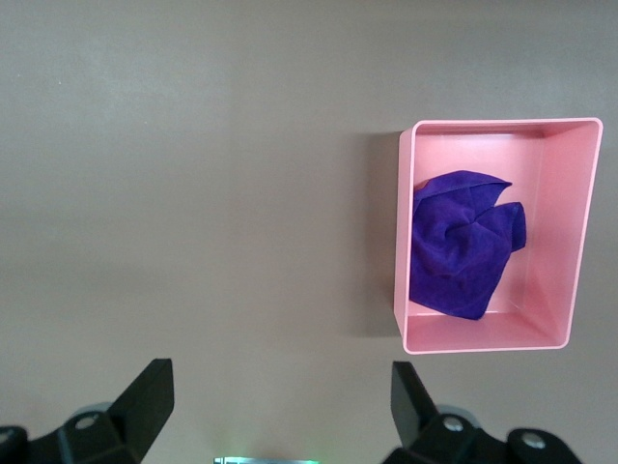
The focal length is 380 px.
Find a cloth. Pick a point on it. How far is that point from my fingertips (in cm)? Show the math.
Where the fingertips would meet: pixel (286, 369), depth ≈ 16.4 cm
Cloth: pixel (466, 237), depth ≈ 56.6 cm
Ahead = object depth − fingertip depth = 56.6 − 16.4 = 40.2 cm
Right of the fingertips ≈ 24.7 cm
Down from the fingertips ≈ -5.4 cm
Straight-line distance = √(ahead² + right² + down²) = √(40.2² + 24.7² + (-5.4)²) = 47.5 cm
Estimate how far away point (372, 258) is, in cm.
60.4
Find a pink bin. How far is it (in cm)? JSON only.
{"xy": [547, 157], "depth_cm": 56.3}
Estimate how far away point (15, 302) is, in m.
0.608
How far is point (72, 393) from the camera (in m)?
0.650
